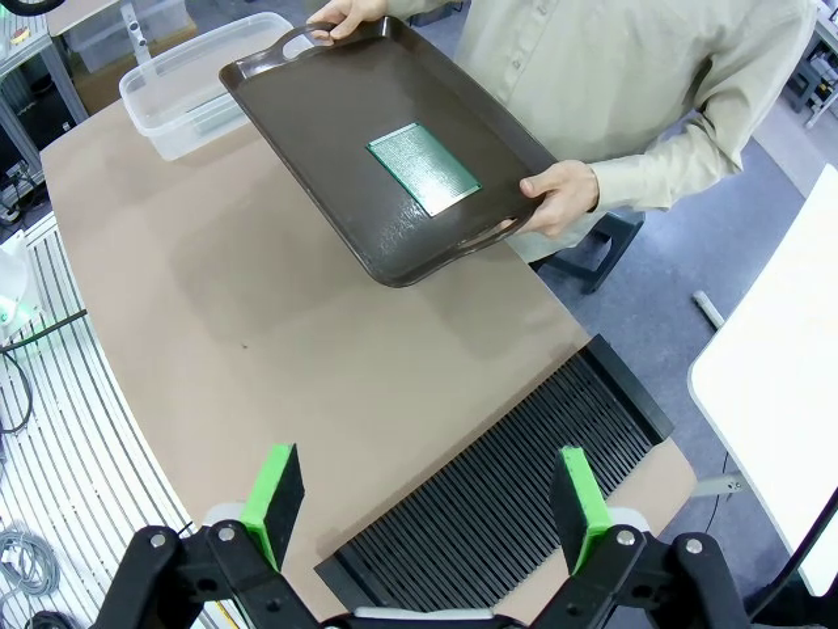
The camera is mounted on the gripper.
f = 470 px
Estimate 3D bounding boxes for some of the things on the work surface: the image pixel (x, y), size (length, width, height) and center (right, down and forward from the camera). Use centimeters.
1. black ribbed panel: [481, 524]; [47.0, 17.9, 4.7]; [11.9, 23.3, 55.2] cm

